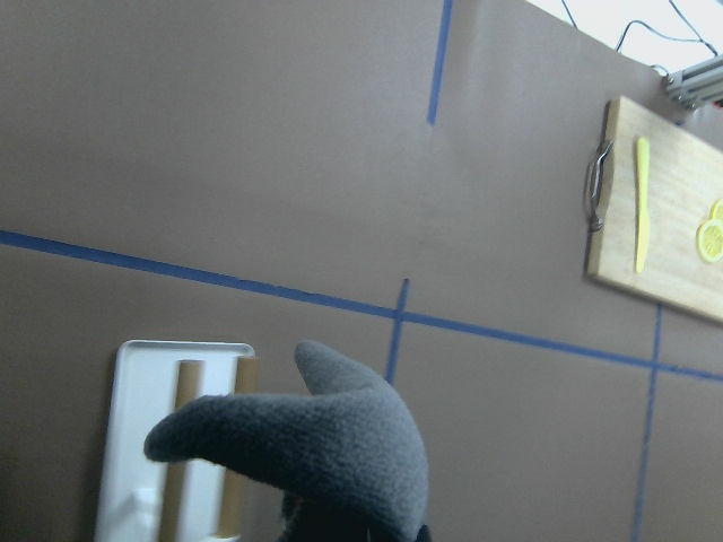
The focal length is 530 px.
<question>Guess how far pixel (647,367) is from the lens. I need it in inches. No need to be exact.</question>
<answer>Pixel (647,367) sits about 27 in away.</answer>
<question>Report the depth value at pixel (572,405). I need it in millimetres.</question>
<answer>628 mm, roughly.</answer>
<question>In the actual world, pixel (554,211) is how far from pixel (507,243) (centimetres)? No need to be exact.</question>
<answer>About 8 cm, straight-line.</answer>
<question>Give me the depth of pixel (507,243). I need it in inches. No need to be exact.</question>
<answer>Approximately 23 in.</answer>
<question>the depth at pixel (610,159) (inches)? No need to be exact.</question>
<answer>The camera is 26 in from pixel (610,159).</answer>
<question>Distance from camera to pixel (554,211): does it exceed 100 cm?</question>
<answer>Nope.</answer>
